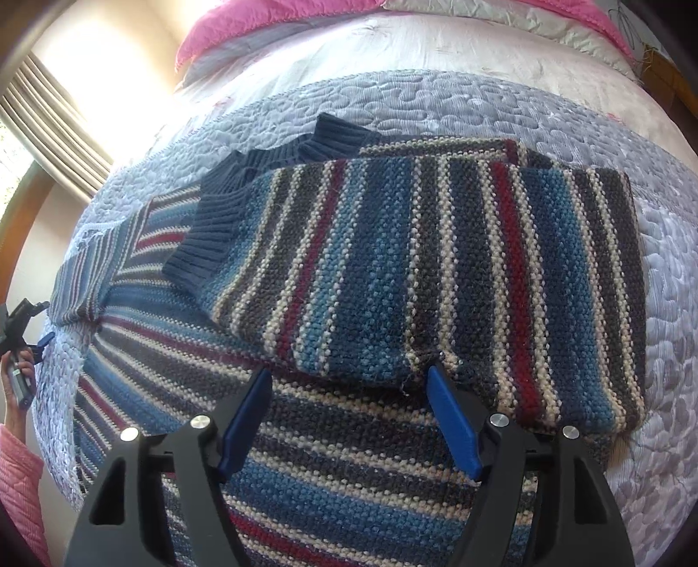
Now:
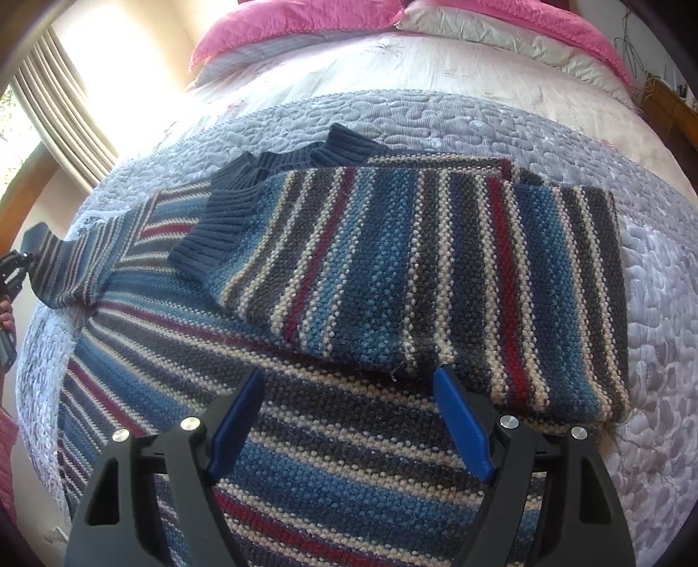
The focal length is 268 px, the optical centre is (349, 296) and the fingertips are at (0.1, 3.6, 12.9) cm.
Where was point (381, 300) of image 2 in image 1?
[379, 311]
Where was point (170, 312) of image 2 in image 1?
[168, 328]
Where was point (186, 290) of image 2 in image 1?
[181, 304]
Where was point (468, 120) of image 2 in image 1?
[466, 98]
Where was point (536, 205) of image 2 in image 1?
[547, 191]
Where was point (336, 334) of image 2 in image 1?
[333, 352]
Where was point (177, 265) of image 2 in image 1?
[171, 278]
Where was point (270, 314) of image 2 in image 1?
[262, 332]
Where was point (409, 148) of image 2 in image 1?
[404, 133]
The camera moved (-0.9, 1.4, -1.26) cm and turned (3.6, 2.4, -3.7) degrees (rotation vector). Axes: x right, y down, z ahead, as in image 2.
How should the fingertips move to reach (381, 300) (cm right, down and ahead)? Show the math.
Match in image 1: (379, 311)
Lens distortion: small
Corrected for the turn = (379, 311) rotated by (-3.6, -2.4, 3.7) degrees = (366, 329)
Disparity in y = 329 - 300 = 29 px
Pixels from centre = 329 - 296 = 33 px
Depth = (focal length * move down - pixels from centre * move ahead) / disparity = (268 * 1.4 - 33 * (-1.26)) / 29 = (375.2 - (-41.58)) / 29 = 416.78 / 29 = 14.4 cm
Right of the camera = (x - centre x) * depth / focal length = (381 - 349) * 14.4 / 268 = 1.7 cm
Down from the camera = (y - centre y) * depth / focal length = (300 - 296) * 14.4 / 268 = 0.2 cm
Offset = (right, down, depth) - fingertips = (1.7, 0.2, 14.4) - (0.1, 3.6, 12.9) = (1.6, -3.4, 1.5) cm
Between the fingers? no
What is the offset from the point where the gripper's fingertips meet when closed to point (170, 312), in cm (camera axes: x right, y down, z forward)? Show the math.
Match in image 1: (168, 328)
Lens distortion: too large to triangulate
Depth by eye ~ 18.5 cm
Right of the camera ~ -14.7 cm
Down from the camera ~ 1.3 cm
Offset = (right, down, depth) - fingertips = (-14.7, 1.3, 18.5) - (0.1, 3.6, 12.9) = (-14.8, -2.3, 5.6) cm
Between the fingers? no
